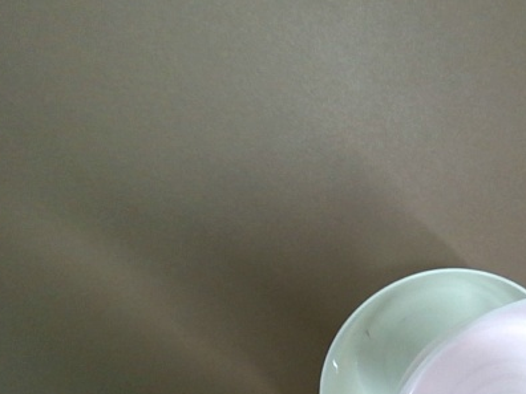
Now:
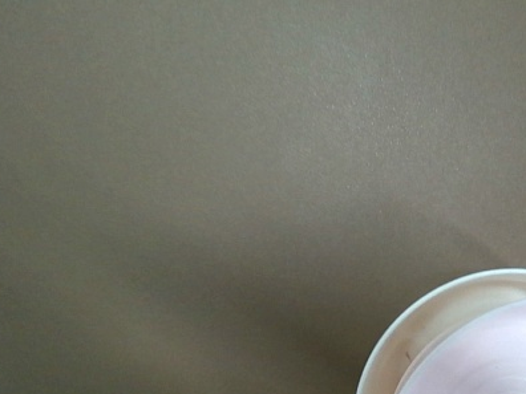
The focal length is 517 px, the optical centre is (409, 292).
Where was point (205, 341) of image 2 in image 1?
[193, 299]
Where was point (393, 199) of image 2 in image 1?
[373, 187]
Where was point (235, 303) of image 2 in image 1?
[223, 266]
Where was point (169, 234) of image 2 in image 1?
[166, 199]
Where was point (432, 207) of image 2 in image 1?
[406, 197]
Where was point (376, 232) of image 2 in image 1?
[355, 215]
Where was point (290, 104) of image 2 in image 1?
[286, 92]
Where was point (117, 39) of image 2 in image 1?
[127, 13]
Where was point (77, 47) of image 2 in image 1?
[88, 16]
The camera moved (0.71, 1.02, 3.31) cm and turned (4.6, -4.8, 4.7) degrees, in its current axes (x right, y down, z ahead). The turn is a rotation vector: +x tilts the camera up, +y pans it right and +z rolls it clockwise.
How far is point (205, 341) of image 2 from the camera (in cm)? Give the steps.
Same point in image 1: (193, 299)
Lens distortion: small
With the camera's turn undone = (193, 299) rotated by (-4.6, 4.8, -4.7) degrees = (244, 355)
Disparity in x = 244 - 205 = 39 px
Pixels from centre = 244 - 409 = -165 px
Depth = (focal length * move right - pixels from centre * move ahead) / disparity = (517 * 0.71 - (-165) * 3.31) / 39 = (367.07 - (-546.15)) / 39 = 913.22 / 39 = 23.4 cm
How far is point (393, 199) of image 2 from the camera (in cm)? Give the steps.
Same point in image 1: (373, 187)
Lens distortion: small
With the camera's turn undone = (373, 187) rotated by (-4.6, 4.8, -4.7) degrees = (410, 231)
Disparity in y = 231 - 199 = 32 px
Pixels from centre = 231 - 292 = -61 px
Depth = (focal length * move down - pixels from centre * move ahead) / disparity = (517 * 1.02 - (-61) * 3.31) / 32 = (527.34 - (-201.91)) / 32 = 729.25 / 32 = 22.8 cm
